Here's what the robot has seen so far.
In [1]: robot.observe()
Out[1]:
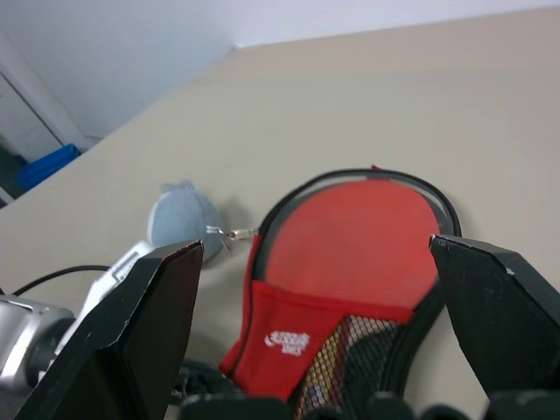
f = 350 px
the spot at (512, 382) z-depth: 6.8 cm
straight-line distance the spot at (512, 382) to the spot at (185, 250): 7.8 cm
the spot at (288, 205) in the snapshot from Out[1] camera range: 35.4 cm
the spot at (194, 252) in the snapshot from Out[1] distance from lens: 9.5 cm
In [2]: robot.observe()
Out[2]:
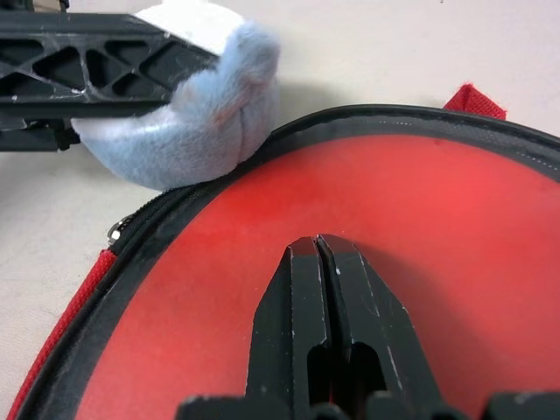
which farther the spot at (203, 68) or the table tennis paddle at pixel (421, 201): The table tennis paddle at pixel (421, 201)
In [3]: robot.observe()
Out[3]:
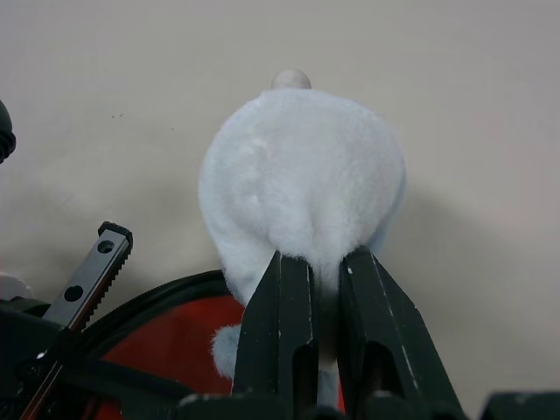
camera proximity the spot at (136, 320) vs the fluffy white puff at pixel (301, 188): The fluffy white puff at pixel (301, 188)
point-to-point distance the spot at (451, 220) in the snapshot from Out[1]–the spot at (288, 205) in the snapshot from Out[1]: 15.2 cm
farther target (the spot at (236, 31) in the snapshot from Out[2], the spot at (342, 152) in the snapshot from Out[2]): The spot at (342, 152) in the snapshot from Out[2]
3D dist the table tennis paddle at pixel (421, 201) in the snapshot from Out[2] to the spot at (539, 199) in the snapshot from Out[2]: 3.6 cm
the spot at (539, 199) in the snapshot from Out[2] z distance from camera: 10.8 cm
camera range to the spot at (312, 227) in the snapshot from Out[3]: 7.6 cm
